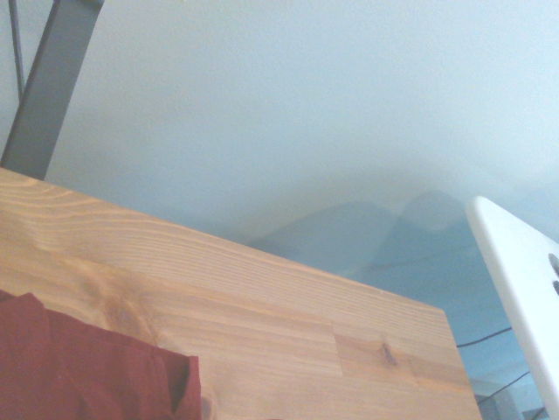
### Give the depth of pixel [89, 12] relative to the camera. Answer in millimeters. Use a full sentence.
In camera coordinates, pixel [89, 12] has a depth of 397 millimeters.

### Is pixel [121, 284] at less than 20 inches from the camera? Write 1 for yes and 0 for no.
1

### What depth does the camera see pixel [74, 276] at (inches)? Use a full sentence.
From the lens, pixel [74, 276] is about 11.5 inches away.

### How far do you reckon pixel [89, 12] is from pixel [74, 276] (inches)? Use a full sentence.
Taking depth into account, pixel [89, 12] and pixel [74, 276] are 8.5 inches apart.

